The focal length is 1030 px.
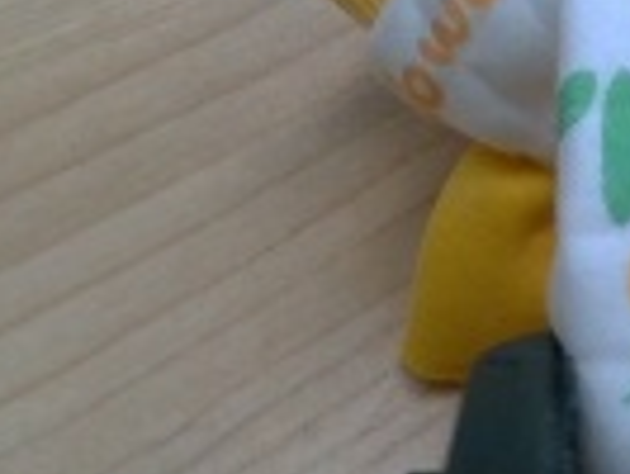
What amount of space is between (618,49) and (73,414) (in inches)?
3.36

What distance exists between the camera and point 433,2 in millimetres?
126

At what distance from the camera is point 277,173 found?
0.167 meters

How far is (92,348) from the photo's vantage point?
15.1cm

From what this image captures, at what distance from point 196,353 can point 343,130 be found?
0.147 feet

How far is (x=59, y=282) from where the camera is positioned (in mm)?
157

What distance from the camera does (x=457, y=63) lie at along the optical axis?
12.5 centimetres

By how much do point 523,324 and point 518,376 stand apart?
46mm

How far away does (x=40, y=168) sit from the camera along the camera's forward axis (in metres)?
0.168

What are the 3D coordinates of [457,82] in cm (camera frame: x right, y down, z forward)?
(1.7, -1.8, 12.6)

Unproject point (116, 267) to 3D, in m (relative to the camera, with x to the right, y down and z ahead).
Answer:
(-0.027, 0.005, 0.158)

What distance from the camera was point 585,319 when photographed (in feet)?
0.295

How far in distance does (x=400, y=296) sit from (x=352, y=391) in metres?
0.017

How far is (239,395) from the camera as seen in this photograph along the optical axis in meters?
0.146

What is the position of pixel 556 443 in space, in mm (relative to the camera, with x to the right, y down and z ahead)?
(19, 16, 78)

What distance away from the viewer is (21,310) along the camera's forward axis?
0.506ft

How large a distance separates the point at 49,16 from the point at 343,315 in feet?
0.237

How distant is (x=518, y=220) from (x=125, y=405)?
5.8cm
